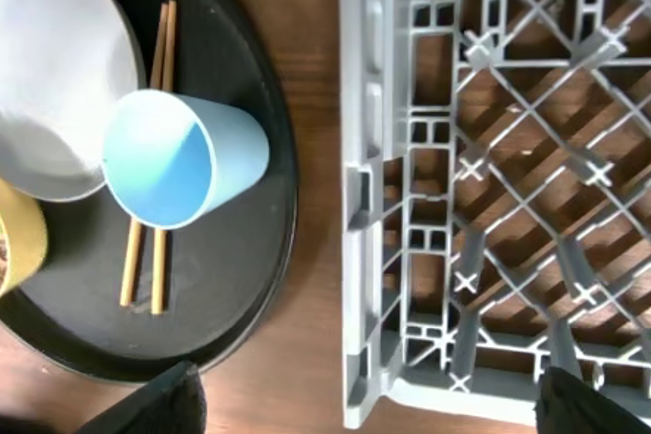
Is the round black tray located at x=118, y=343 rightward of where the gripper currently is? No.
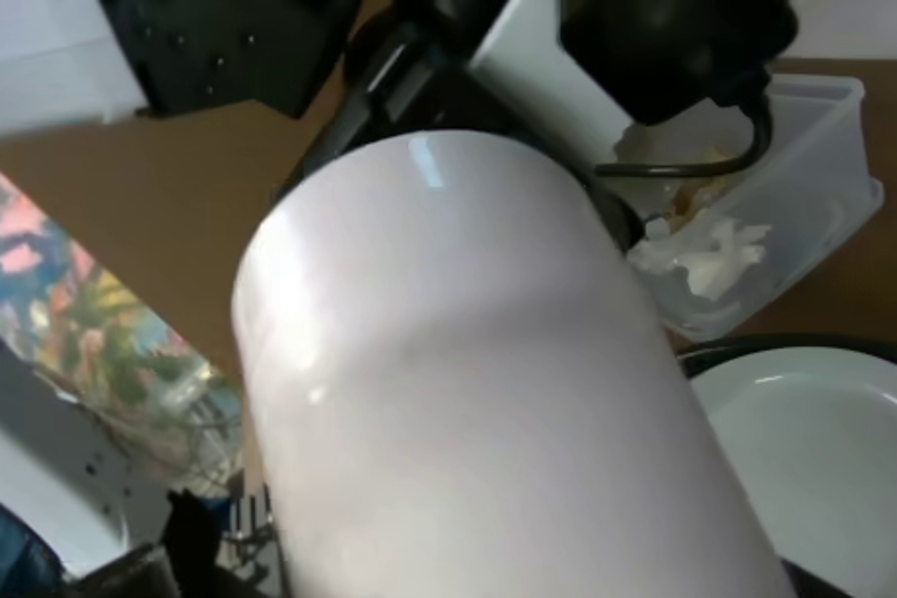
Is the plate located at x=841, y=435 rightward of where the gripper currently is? Yes.
